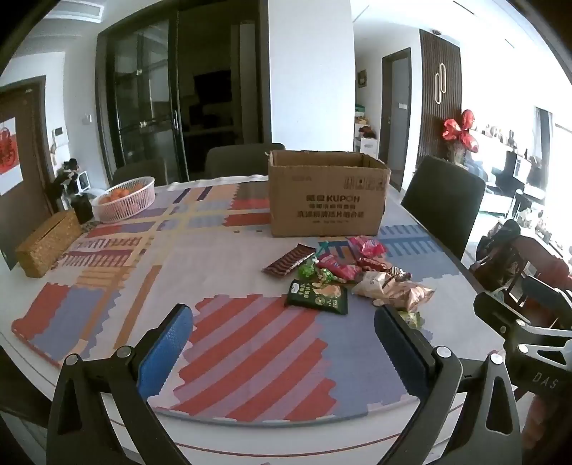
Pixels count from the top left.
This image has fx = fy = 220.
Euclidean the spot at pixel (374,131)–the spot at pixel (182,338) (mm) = 4092
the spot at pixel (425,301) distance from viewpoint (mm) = 254
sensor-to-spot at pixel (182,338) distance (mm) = 90
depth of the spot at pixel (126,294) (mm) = 312
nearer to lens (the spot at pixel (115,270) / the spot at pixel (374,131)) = spot at pixel (115,270)
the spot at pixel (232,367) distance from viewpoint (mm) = 224
